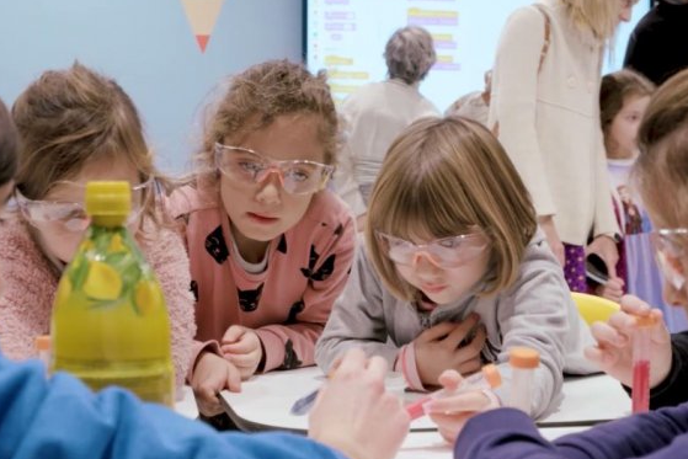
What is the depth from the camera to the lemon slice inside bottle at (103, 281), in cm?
72.8
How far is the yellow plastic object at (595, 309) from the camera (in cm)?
176.9
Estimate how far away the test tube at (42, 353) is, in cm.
109.6
